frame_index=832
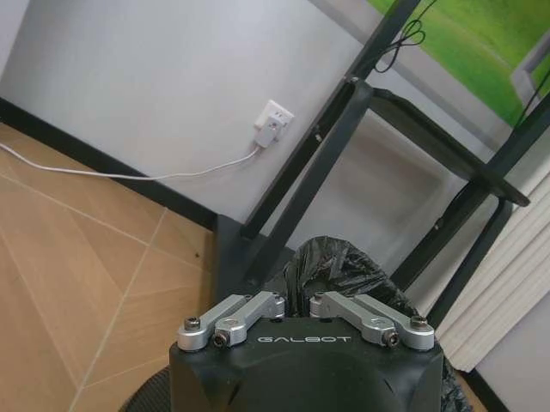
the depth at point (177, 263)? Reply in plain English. Somewhere near 33 inches.
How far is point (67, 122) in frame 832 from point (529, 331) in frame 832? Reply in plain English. It's about 64 inches.
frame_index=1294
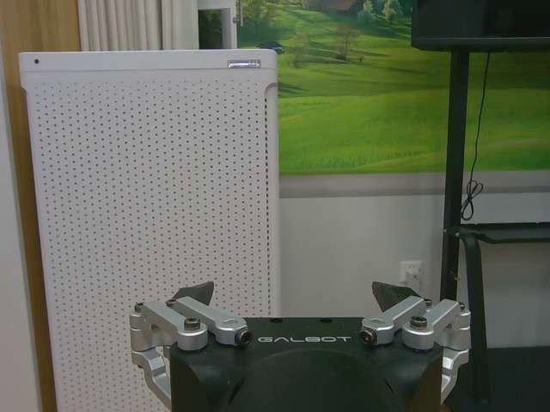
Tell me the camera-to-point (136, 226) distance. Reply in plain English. 30 inches.
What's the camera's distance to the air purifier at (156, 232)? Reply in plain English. It's roughly 31 inches from the lens.
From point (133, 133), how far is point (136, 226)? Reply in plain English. Roughly 8 inches.
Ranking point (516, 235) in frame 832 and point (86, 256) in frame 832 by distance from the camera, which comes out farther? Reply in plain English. Point (516, 235) in frame 832, it's more distant.
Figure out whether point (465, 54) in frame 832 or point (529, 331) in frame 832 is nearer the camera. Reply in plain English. It looks like point (465, 54) in frame 832 is nearer.
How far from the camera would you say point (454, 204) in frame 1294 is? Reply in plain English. 46 inches from the camera.
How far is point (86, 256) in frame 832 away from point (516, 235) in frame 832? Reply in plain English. Roughly 47 inches in a straight line.
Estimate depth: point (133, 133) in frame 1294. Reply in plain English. Roughly 29 inches from the viewpoint.
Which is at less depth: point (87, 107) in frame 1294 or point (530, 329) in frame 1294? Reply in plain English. Point (87, 107) in frame 1294 is nearer.
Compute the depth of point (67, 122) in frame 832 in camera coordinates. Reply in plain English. 36 inches.
